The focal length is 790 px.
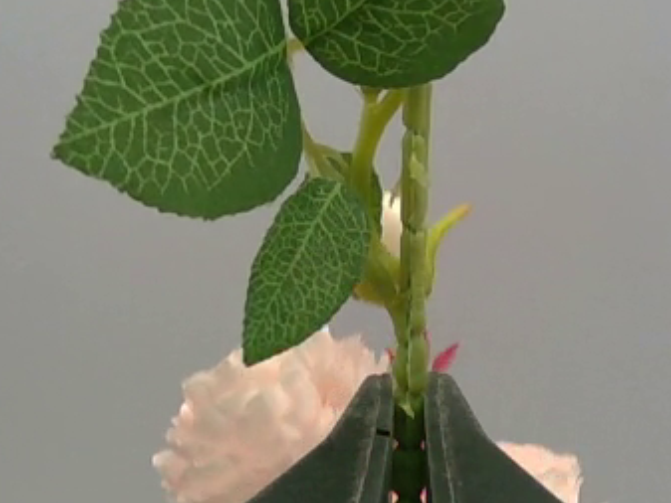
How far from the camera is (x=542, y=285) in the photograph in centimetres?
52.0

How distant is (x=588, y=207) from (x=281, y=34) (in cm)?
44.1

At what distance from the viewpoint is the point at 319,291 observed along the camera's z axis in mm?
120

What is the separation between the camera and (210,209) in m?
0.099

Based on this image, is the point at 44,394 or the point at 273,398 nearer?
the point at 273,398

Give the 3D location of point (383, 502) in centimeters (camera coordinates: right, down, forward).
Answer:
(0.6, 2.9, 9.0)

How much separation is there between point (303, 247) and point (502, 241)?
0.421 metres

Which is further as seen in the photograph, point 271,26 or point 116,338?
point 116,338

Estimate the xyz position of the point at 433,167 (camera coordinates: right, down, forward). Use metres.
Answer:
(0.067, -0.056, 0.530)

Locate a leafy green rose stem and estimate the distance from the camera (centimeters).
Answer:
(415, 205), 13.0 centimeters

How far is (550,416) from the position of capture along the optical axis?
1.729ft

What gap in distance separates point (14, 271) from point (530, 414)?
0.395 m

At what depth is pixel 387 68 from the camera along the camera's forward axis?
0.392ft

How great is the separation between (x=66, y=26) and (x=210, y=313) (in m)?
0.226

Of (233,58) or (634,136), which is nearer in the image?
(233,58)

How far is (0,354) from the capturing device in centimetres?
62.0

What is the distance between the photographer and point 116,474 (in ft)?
1.997

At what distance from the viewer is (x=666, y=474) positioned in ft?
1.679
